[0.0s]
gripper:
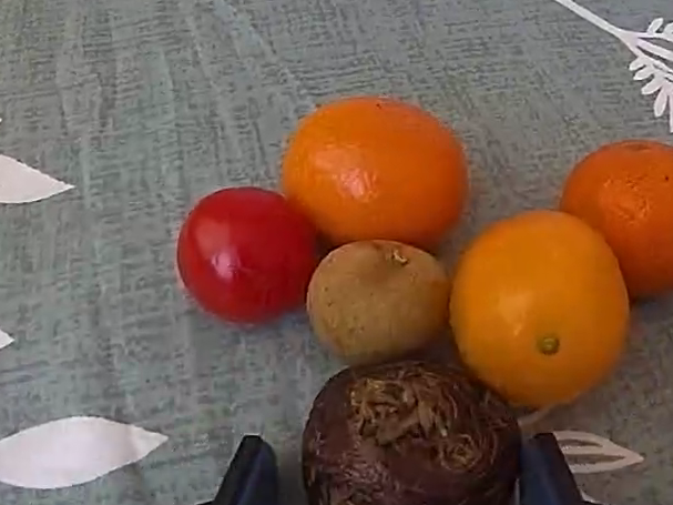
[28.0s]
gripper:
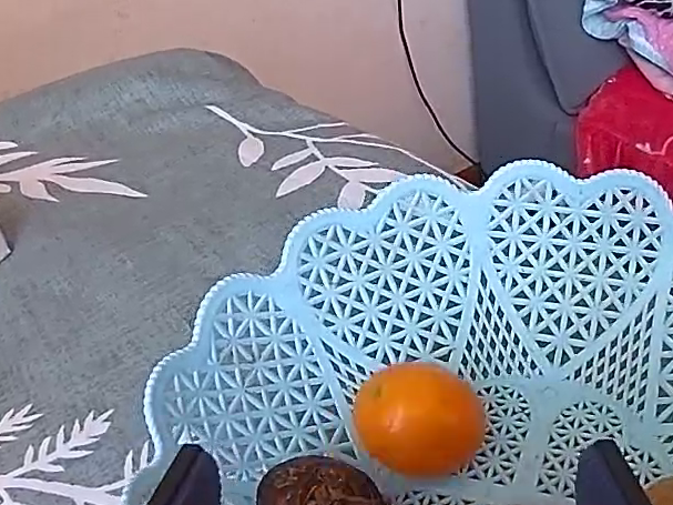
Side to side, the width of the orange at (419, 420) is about 1.6 inches.
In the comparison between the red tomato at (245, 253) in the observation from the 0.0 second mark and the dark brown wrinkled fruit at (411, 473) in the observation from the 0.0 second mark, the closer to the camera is the dark brown wrinkled fruit.
